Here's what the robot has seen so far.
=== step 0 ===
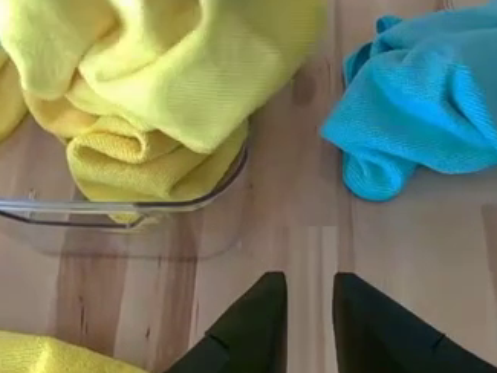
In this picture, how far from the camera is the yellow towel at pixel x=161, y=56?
Roughly 25cm.
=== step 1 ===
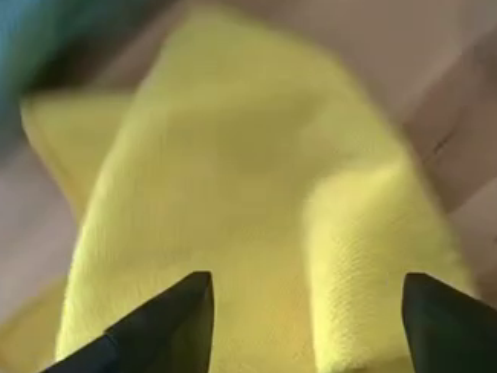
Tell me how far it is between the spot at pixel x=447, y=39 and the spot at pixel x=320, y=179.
Roughly 8cm.
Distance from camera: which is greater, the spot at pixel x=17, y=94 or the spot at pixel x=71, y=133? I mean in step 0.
The spot at pixel x=17, y=94.
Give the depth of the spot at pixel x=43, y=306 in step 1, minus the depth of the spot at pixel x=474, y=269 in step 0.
-8cm.
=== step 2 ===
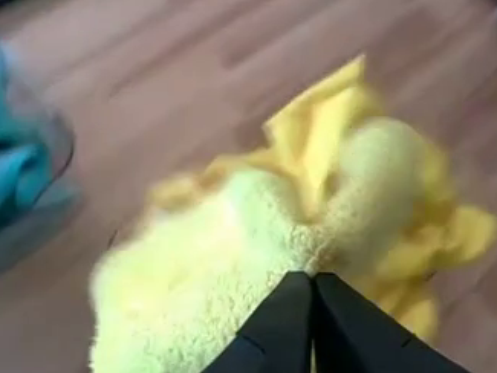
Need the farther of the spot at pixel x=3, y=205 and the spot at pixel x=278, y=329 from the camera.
The spot at pixel x=3, y=205.
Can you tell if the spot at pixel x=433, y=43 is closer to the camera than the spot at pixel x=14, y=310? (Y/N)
N.
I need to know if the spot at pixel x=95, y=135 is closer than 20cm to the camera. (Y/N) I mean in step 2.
N.
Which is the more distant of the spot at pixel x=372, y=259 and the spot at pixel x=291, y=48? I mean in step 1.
The spot at pixel x=291, y=48.
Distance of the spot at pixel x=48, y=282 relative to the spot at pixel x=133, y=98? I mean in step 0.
Roughly 14cm.
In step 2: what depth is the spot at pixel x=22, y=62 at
Roughly 49cm.
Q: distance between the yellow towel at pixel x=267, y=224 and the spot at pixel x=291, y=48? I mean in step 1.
Roughly 6cm.
